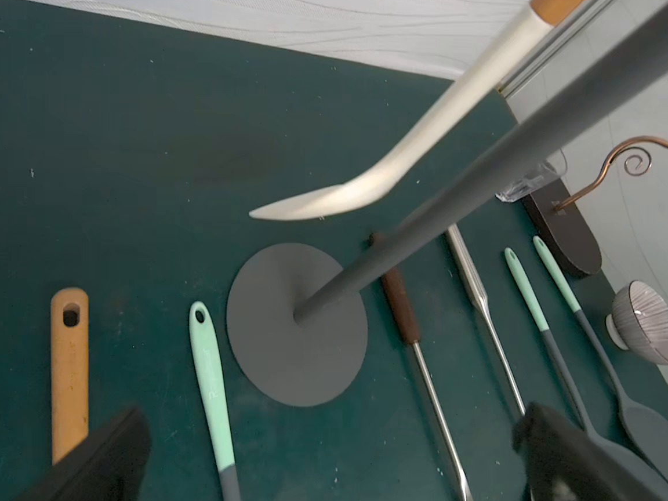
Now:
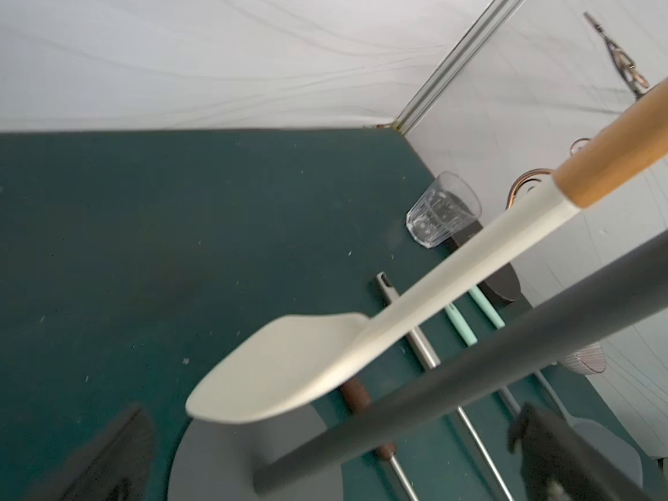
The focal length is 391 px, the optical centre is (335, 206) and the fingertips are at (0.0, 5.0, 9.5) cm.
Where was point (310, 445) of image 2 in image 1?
[333, 280]
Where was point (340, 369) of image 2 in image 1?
[359, 182]
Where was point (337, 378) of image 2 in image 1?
[357, 192]
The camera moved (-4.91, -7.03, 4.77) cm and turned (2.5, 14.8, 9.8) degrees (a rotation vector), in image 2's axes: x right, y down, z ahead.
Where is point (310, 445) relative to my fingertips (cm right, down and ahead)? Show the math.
Same point in image 1: (333, 280)
Lens distortion: small
With the camera's turn undone = (333, 280) rotated by (-2.5, -14.8, -9.8) degrees = (244, 309)
Shift in y = 309 - 445 = -136 px
Pixels from centre = 309 - 206 = 103 px
Depth = (focal length * move down - pixels from centre * move ahead) / shift = (391 * (-7.03) - 103 * 4.77) / (-136) = (-2748.73 - 491.31) / (-136) = -3240.04 / (-136) = 23.8 cm
Right of the camera: about -1.5 cm
Down from the camera: about 13.6 cm
From the fingertips = (right, down, depth) - fingertips = (-1.5, 13.6, 23.8) - (0.0, 5.0, 9.5) = (-1.5, 8.6, 14.3) cm
Is that point where the fingertips would close? no
